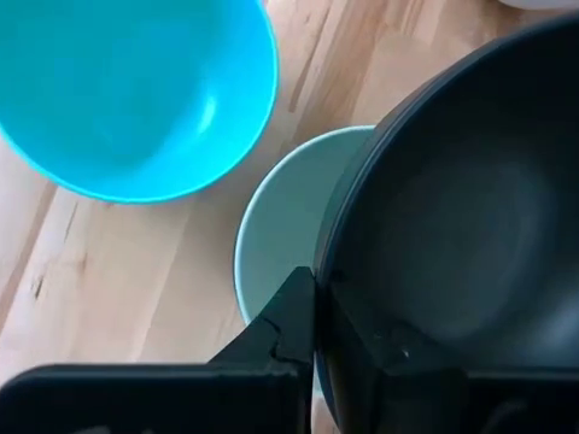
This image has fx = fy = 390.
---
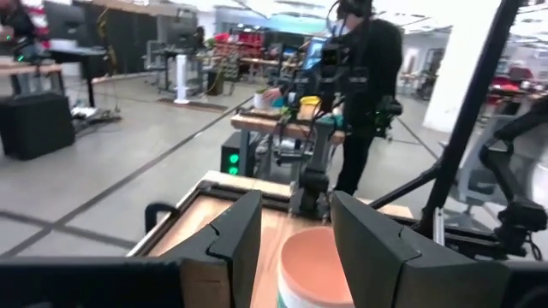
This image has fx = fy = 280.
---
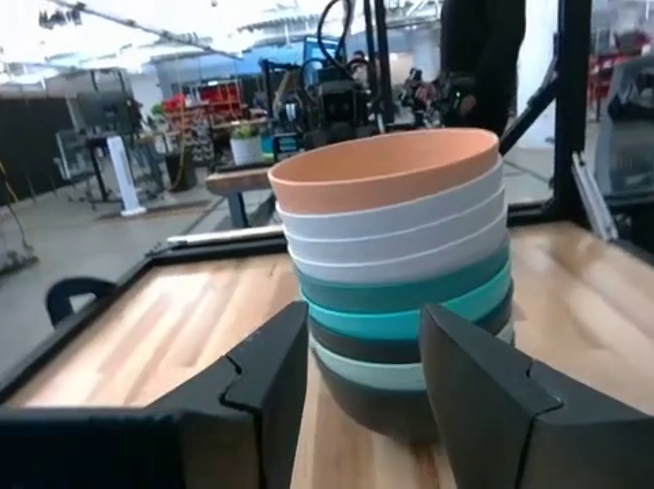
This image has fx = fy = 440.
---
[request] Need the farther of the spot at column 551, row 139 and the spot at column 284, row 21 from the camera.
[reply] the spot at column 284, row 21
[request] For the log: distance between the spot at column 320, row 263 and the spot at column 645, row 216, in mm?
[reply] approx. 726 millimetres
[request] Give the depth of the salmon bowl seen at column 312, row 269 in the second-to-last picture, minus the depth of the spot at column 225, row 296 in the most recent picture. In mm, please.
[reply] -218 millimetres
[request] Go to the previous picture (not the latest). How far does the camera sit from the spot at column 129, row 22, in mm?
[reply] approx. 5166 millimetres
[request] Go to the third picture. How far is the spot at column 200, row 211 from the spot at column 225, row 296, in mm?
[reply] approx. 4743 millimetres
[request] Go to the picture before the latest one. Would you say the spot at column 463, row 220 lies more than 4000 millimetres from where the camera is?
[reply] no
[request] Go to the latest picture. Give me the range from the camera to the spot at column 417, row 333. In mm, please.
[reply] approx. 253 millimetres
